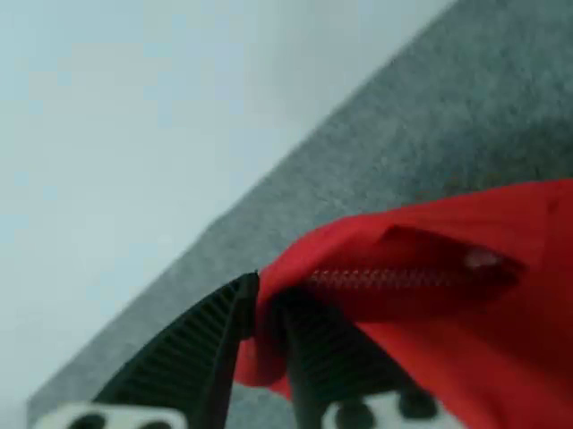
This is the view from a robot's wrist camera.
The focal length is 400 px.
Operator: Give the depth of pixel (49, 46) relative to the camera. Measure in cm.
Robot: ~29 centimetres.
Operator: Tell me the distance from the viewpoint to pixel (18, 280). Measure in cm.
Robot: ~42 centimetres.
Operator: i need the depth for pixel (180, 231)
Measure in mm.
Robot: ~474 millimetres.
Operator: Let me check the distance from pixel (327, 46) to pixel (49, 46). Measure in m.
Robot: ~0.24 metres.
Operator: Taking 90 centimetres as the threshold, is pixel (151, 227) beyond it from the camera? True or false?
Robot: False.
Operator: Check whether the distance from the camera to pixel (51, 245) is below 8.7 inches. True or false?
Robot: False.
